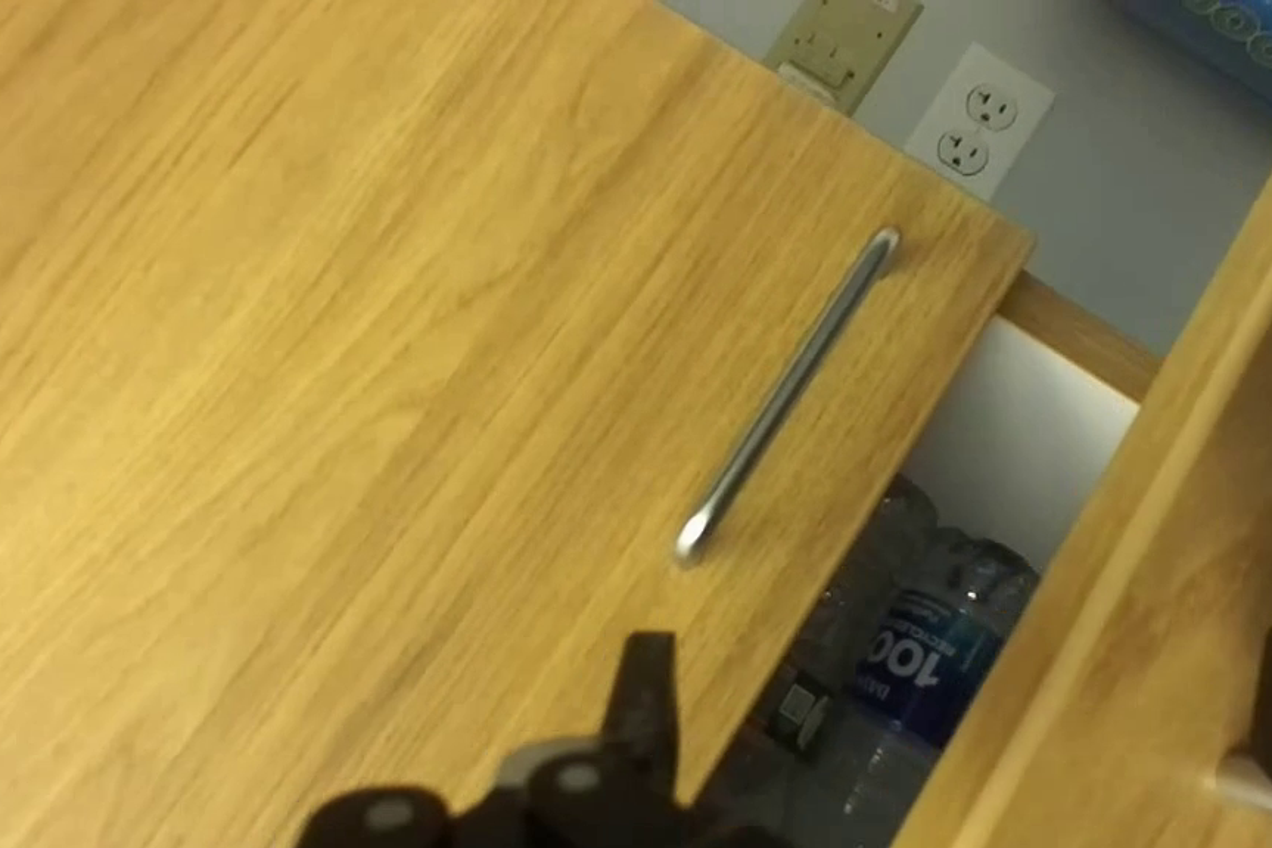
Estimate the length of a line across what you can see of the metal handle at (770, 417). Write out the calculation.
Real span ≈ 10.4 cm
Edge pixels: (679, 559), (891, 229)
Apparent span = √((891 - 679)² + (559 - 229)²) = 392 px
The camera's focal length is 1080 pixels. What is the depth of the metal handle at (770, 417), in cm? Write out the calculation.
Distance = focal length · real span / apparent span = 1080 · 10.4 / 392 = 28.7 cm
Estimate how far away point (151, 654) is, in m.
0.28
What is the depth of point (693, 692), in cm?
28.9
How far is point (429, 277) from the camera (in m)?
0.30
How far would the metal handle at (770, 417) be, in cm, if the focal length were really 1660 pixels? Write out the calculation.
Distance = focal length · real span / apparent span = 1660 · 10.4 / 392 = 44.0 cm
